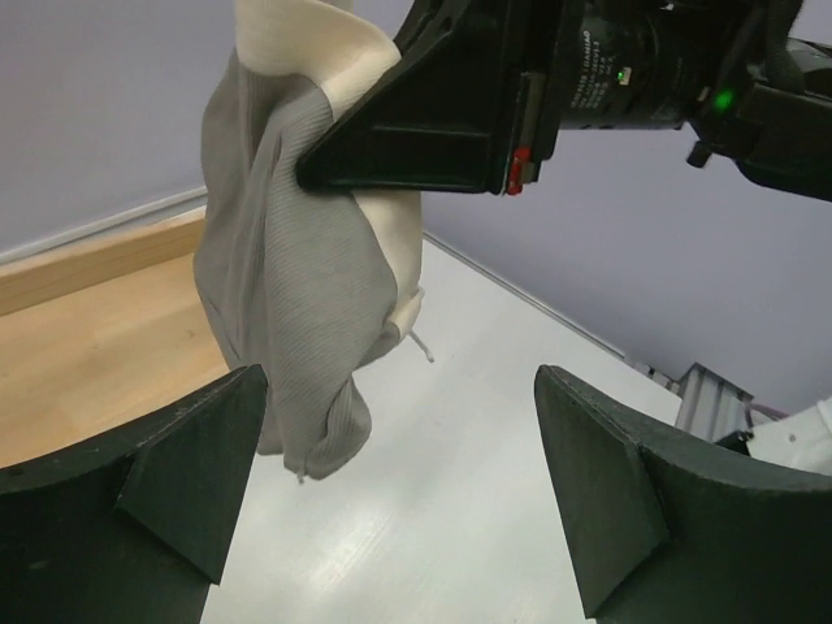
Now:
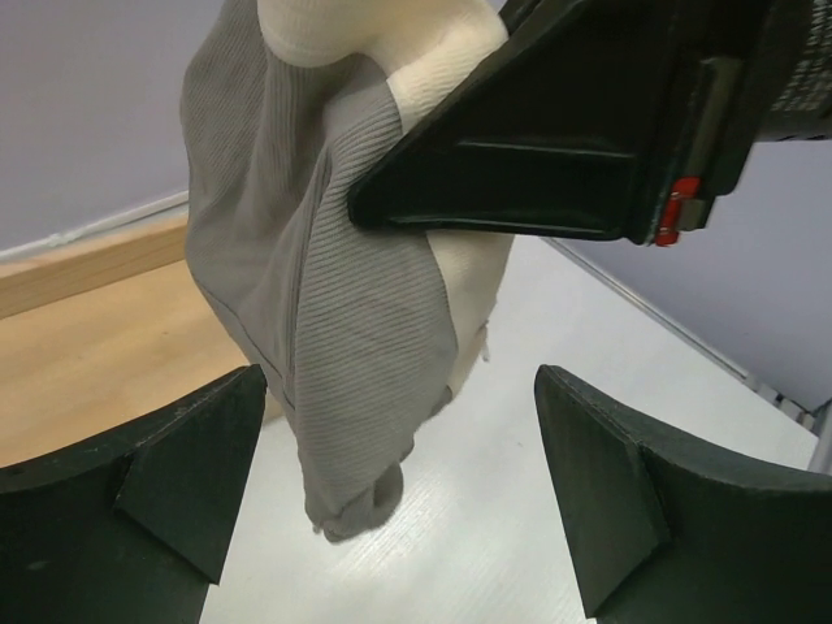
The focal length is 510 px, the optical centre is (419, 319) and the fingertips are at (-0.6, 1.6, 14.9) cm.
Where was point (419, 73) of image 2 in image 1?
[343, 80]
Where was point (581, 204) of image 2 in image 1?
[457, 172]
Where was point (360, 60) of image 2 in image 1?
[299, 78]
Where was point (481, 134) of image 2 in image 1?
[387, 121]
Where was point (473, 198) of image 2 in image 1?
[386, 169]
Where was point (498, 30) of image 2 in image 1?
[394, 52]
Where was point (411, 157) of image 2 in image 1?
[340, 137]
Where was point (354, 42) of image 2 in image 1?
[294, 61]
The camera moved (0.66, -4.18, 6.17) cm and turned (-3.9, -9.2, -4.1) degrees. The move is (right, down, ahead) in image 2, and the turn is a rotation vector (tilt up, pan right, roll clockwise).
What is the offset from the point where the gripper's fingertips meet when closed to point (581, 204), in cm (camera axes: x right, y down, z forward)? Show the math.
Match in image 1: (457, 172)
Lens distortion: small
With the camera's turn undone = (457, 172) rotated by (3.9, 9.2, 4.1) degrees = (555, 135)
Shift in y = 135 - 204 = -69 px
Pixels from centre = 135 - 319 = -184 px
Depth = (focal length * move down - pixels from centre * move ahead) / shift = (510 * (-4.18) - (-184) * 6.17) / (-69) = (-2131.8 - (-1135.28)) / (-69) = -996.52 / (-69) = 14.4 cm
Right of the camera = (x - centre x) * depth / focal length = (581 - 419) * 14.4 / 510 = 4.6 cm
Down from the camera = (y - centre y) * depth / focal length = (204 - 319) * 14.4 / 510 = -3.2 cm
From the fingertips = (right, down, depth) - fingertips = (4.6, -3.2, 14.4) - (-0.6, 1.6, 14.9) = (5.2, -4.8, -0.5) cm
If I closed now, would that point be between the fingertips? no
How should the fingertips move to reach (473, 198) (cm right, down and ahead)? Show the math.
Match in image 1: (386, 169)
Lens distortion: small
With the camera's turn undone = (386, 169) rotated by (3.9, 9.2, 4.1) degrees = (481, 131)
Shift in y = 131 - 198 = -67 px
Pixels from centre = 131 - 319 = -188 px
Depth = (focal length * move down - pixels from centre * move ahead) / shift = (510 * (-4.18) - (-188) * 6.17) / (-67) = (-2131.8 - (-1159.96)) / (-67) = -971.84 / (-67) = 14.5 cm
Right of the camera = (x - centre x) * depth / focal length = (473 - 419) * 14.5 / 510 = 1.5 cm
Down from the camera = (y - centre y) * depth / focal length = (198 - 319) * 14.5 / 510 = -3.4 cm
From the fingertips = (right, down, depth) - fingertips = (1.5, -3.4, 14.5) - (-0.6, 1.6, 14.9) = (2.1, -5.0, -0.4) cm
If I closed now, would that point be between the fingertips? no
